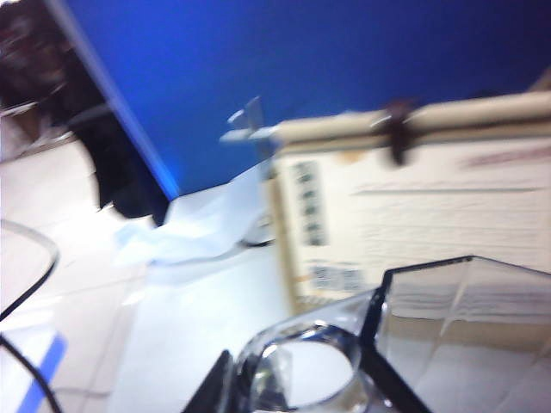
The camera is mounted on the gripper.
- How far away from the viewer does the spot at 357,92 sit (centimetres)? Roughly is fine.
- Close to 45 cm.
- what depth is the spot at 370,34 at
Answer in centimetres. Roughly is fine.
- Maybe 41 cm.
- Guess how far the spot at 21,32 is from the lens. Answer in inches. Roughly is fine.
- 125 in or so.
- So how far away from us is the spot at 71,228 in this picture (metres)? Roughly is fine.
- 2.21 m or so.
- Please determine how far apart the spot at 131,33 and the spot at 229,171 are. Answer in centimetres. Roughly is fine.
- ~19 cm
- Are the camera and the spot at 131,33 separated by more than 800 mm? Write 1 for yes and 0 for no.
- 0
